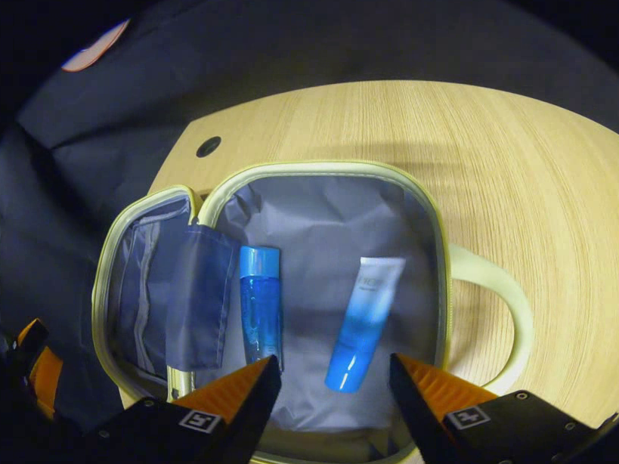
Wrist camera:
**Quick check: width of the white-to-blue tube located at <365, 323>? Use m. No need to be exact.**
Width-wise, the white-to-blue tube located at <365, 323> comes in at 0.03 m.

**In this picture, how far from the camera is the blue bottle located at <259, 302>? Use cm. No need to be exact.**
The distance from the camera to the blue bottle located at <259, 302> is 22 cm.

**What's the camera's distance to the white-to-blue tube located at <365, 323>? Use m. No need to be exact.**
In this image, the depth of the white-to-blue tube located at <365, 323> is roughly 0.19 m.

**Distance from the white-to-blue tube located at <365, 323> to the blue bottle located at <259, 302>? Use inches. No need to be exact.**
The real-world distance between the blue bottle located at <259, 302> and the white-to-blue tube located at <365, 323> is approximately 4 in.

